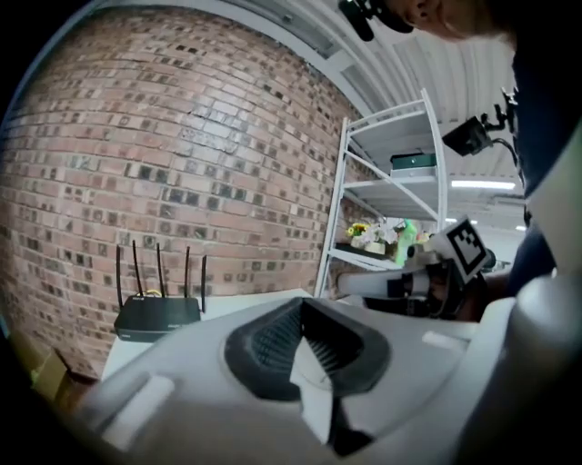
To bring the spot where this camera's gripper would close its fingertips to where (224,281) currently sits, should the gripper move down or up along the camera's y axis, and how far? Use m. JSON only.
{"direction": "down", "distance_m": 0.169}

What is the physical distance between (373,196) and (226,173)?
89.3 centimetres

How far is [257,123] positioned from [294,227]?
21.66 inches

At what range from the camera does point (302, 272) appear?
0.794m

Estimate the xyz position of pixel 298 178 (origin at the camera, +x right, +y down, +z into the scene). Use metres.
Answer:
(0.017, -0.283, 0.702)

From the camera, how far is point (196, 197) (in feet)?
1.459

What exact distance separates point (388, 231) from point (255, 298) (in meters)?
0.752

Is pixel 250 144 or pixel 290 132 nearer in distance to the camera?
pixel 250 144

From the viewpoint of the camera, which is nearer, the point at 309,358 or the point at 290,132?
the point at 309,358

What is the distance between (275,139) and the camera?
0.592 meters

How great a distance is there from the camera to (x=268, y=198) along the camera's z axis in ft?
2.032

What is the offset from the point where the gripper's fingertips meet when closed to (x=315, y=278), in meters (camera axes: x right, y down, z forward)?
(0.120, 0.256, 0.752)

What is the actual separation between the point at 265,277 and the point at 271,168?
533 millimetres

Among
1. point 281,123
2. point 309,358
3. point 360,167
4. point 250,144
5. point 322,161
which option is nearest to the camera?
point 309,358

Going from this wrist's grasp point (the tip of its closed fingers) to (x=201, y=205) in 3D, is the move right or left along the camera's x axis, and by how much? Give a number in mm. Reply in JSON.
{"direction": "left", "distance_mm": 368}

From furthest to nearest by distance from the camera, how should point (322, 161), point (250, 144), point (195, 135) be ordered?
point (322, 161) → point (250, 144) → point (195, 135)

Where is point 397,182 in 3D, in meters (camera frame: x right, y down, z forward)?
(0.483, -0.233, 0.538)

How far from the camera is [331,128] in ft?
2.623

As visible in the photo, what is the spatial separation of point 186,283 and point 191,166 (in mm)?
433

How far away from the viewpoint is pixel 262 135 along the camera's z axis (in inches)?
21.77

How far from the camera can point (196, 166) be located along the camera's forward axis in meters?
0.425

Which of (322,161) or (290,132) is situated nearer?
(290,132)

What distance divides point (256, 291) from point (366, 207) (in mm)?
1067

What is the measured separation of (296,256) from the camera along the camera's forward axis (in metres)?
0.751

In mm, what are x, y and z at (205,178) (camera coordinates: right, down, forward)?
(-346, -205, 454)

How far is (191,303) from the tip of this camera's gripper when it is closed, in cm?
47.3

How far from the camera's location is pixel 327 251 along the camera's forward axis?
80.9 cm
